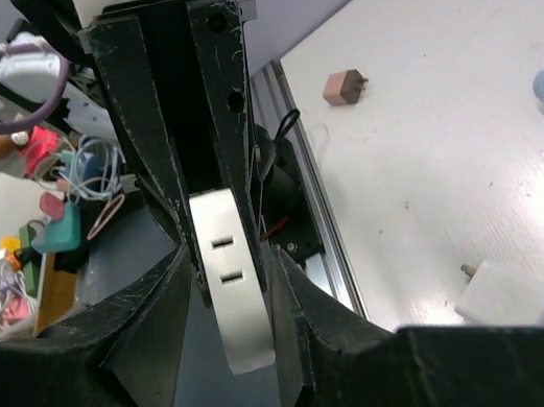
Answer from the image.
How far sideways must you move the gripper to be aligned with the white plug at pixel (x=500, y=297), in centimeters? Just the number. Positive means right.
21.3
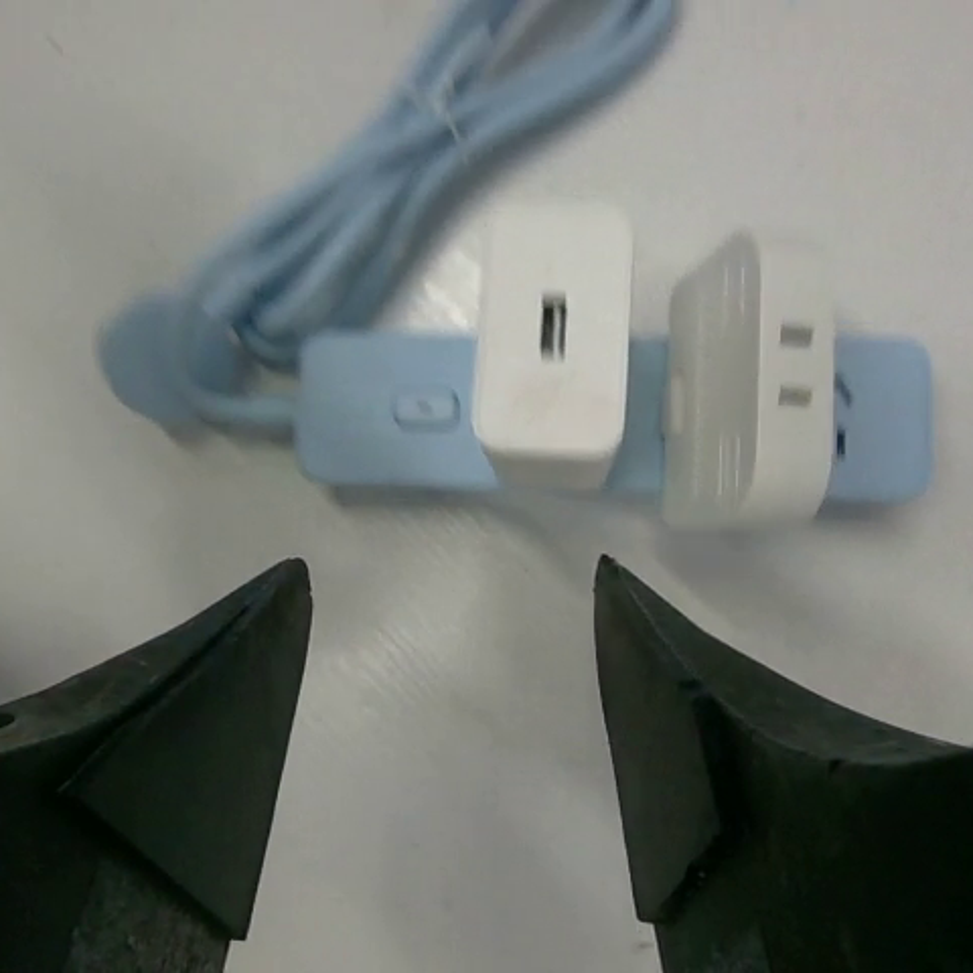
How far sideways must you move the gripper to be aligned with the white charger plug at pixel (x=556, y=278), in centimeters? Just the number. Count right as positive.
2.1
